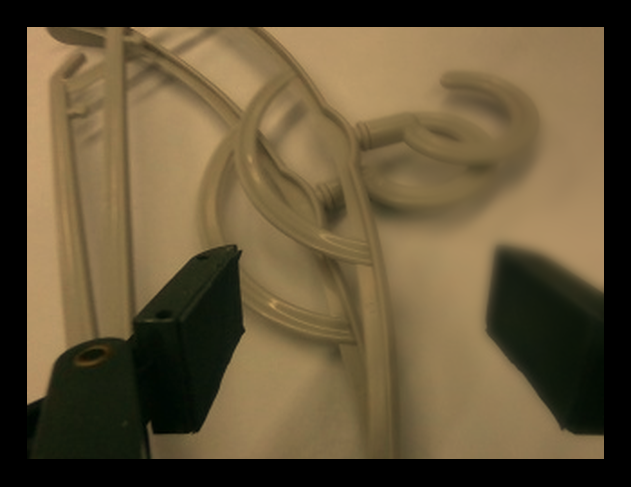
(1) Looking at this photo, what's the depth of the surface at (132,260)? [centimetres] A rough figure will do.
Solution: 19 centimetres.
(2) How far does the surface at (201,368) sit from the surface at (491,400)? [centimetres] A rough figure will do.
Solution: 11 centimetres.
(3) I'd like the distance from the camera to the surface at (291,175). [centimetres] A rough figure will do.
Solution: 19 centimetres.
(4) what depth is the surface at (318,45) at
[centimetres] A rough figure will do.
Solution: 25 centimetres.
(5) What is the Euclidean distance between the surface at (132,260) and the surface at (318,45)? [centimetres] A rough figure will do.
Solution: 17 centimetres.
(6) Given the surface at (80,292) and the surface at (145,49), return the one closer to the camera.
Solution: The surface at (80,292).
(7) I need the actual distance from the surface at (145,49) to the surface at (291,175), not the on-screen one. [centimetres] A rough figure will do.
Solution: 15 centimetres.
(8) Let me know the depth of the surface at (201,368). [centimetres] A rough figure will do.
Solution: 7 centimetres.
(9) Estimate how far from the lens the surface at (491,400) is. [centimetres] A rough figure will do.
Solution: 13 centimetres.
